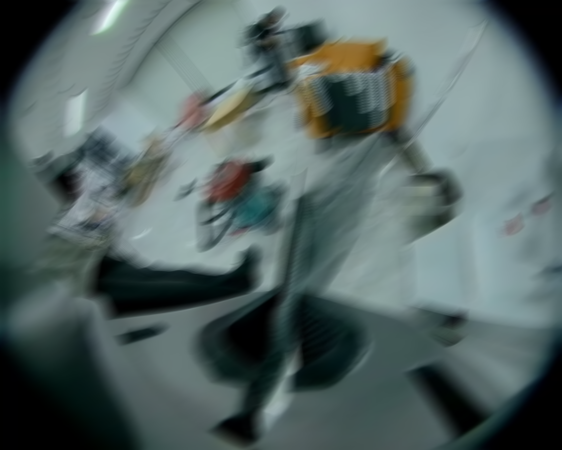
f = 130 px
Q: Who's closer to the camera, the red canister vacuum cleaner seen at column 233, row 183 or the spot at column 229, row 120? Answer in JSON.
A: {"value": "red canister vacuum cleaner seen at column 233, row 183"}
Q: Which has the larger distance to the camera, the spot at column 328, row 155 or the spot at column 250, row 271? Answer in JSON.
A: {"value": "spot at column 328, row 155"}
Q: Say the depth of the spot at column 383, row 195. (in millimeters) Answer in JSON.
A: {"value_mm": 706}
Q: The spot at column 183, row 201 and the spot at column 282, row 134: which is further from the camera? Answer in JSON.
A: {"value": "spot at column 183, row 201"}
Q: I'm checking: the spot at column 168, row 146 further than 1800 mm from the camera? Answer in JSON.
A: {"value": true}
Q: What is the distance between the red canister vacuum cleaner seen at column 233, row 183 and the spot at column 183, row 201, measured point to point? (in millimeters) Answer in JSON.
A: {"value_mm": 1471}
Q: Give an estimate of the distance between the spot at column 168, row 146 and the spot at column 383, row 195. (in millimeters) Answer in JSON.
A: {"value_mm": 5219}
